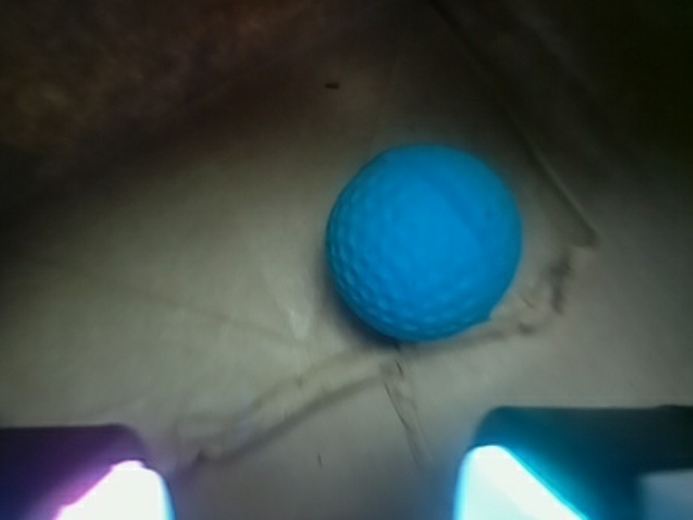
For the log: distance between the surface at (570, 64) and the surface at (58, 356)? No need to be exact. Don't use digits.
fifteen centimetres

Find the blue ball and give the pixel.
(423, 240)

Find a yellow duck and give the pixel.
not in this picture

